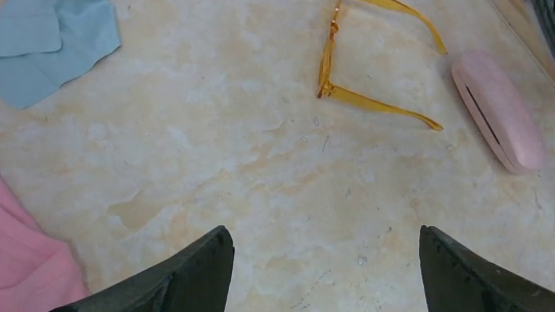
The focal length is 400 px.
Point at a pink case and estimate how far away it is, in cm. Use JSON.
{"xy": [497, 107], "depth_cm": 43.8}
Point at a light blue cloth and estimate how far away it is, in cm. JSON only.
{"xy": [54, 29], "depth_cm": 35.5}
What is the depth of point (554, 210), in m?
0.461
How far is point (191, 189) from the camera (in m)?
0.348
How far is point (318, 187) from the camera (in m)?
0.384
